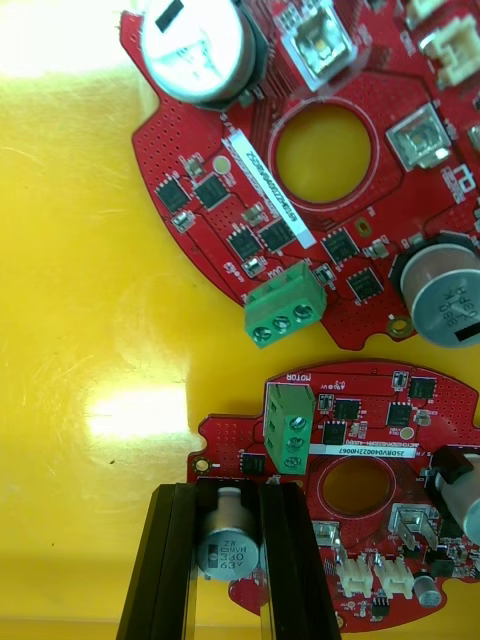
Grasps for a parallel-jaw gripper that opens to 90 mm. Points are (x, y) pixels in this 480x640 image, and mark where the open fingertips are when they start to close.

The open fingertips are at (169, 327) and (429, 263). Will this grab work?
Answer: No

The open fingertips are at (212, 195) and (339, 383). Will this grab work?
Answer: Yes

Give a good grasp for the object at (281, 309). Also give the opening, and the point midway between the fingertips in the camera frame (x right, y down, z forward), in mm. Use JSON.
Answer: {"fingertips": [[245, 239], [321, 346]], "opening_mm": 32, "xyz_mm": [12, -3, 89]}

